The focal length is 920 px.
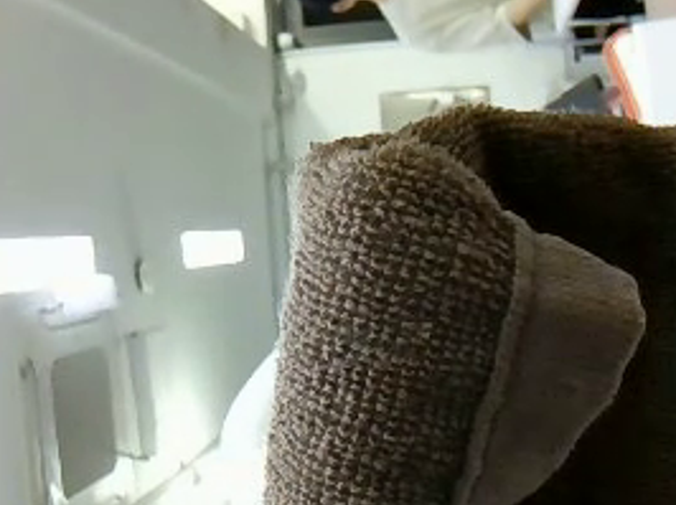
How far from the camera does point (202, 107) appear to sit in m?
4.942

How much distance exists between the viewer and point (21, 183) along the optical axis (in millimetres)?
3092

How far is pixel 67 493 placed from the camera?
313.1 cm

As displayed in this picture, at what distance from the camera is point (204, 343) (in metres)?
4.673

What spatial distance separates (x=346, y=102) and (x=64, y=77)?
8.976 ft

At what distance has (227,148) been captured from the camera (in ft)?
17.284

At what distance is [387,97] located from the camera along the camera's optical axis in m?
5.913

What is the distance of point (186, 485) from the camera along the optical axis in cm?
424.6

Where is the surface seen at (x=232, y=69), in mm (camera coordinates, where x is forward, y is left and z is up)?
(5507, 629, 1107)

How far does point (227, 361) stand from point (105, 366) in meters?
1.455

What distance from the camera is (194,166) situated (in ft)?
15.711

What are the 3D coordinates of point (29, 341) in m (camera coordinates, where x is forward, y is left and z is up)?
(3.031, 1.049, -0.298)

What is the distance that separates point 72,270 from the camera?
3400mm

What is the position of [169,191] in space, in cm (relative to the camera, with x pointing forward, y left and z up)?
(441.3, 81.0, 29.7)
